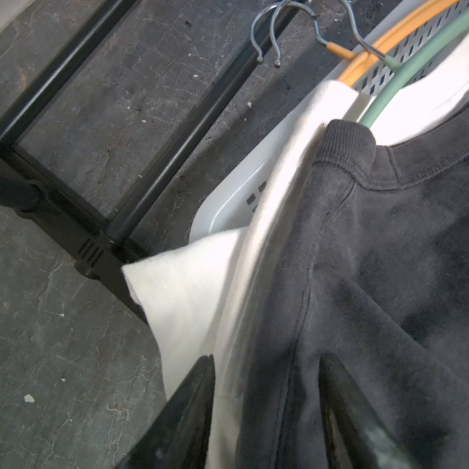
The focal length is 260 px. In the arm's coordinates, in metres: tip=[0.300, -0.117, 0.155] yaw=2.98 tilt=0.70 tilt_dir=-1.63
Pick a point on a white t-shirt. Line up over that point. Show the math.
White t-shirt: pixel (192, 284)
Going straight down, the gripper lands at: (267, 368)
Error right in the picture ≈ -0.038 m
Error up in the picture ≈ 0.029 m
Picture right, in the arm's axes = (cos(yaw), sin(yaw)) = (cos(2.98), sin(2.98)) = (-0.987, 0.161)
Picture up, in the arm's axes = (-sin(yaw), cos(yaw)) = (-0.161, -0.987)
Move = error right × picture right + error up × picture up = -0.038 × (-0.987, 0.161) + 0.029 × (-0.161, -0.987) = (0.033, -0.035) m
Target = tip + move = (0.300, -0.117) + (0.033, -0.035) = (0.333, -0.152) m
Length of the move = √(0.033² + (-0.035)²) = 0.048 m
Lined up before the move (within 0.02 m)? 0.048 ≥ 0.02, so no
